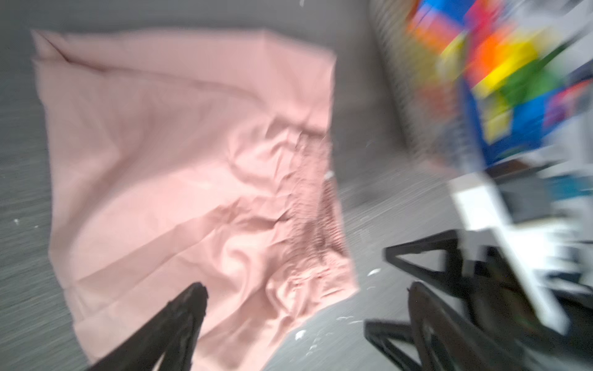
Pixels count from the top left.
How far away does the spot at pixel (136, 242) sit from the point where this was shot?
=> 7 in.
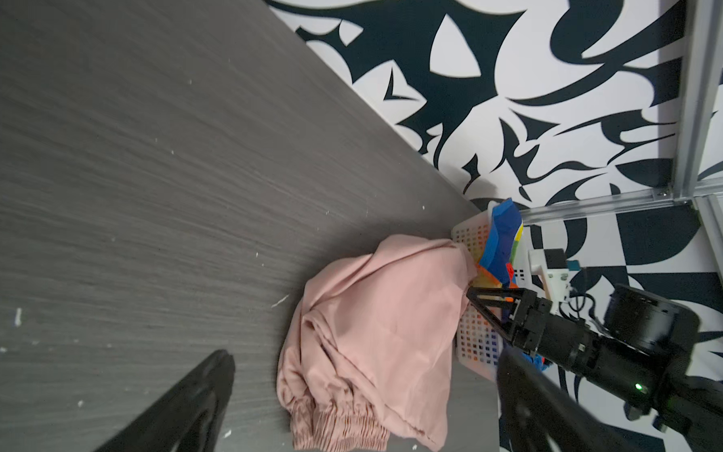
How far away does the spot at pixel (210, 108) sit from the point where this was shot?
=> 11 in.
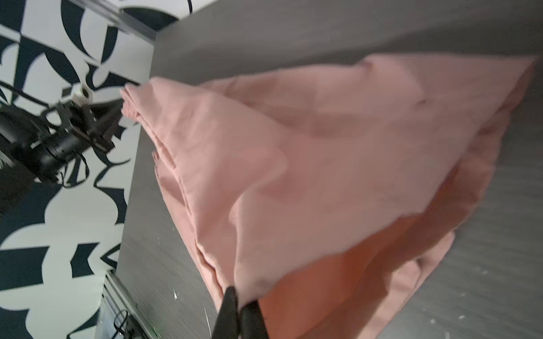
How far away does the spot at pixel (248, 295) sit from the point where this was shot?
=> 3 in.
